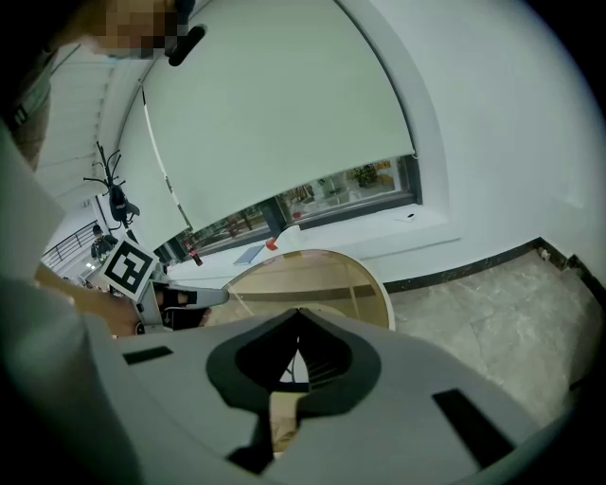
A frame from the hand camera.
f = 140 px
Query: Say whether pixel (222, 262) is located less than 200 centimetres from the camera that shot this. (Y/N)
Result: Y.
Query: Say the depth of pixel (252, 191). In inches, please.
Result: 32.5 inches.
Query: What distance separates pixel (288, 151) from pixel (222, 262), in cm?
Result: 90.9 centimetres.
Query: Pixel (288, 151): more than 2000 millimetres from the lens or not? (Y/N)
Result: N.
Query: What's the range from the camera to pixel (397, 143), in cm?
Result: 51.8 centimetres.
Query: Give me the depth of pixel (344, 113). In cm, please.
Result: 51.8 centimetres.
